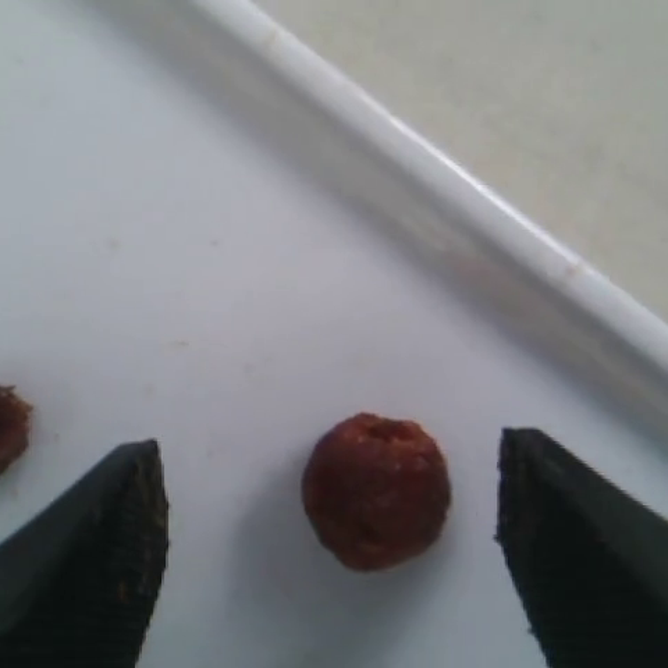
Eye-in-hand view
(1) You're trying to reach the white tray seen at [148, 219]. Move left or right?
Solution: It's left for the white tray seen at [148, 219].
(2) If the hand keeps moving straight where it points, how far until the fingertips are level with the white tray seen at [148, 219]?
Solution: Around 3.8 cm to go.
